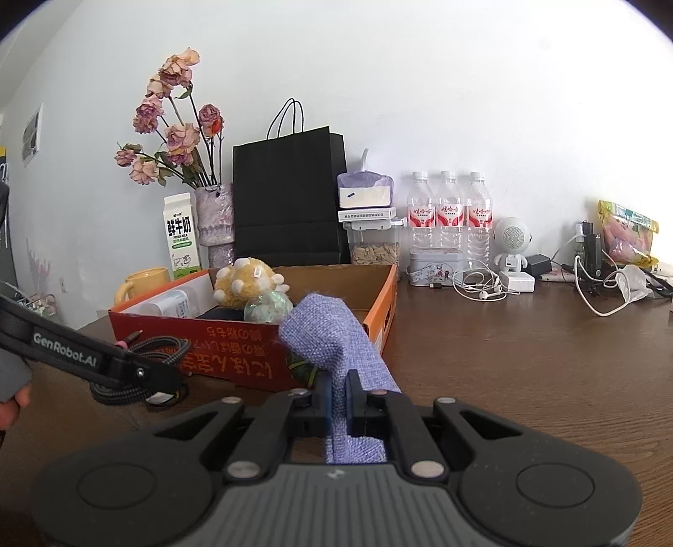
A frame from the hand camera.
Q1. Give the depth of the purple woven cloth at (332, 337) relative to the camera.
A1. 0.148 m.

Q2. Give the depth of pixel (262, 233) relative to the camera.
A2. 0.676 m.

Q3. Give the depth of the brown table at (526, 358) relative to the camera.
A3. 0.294 m.

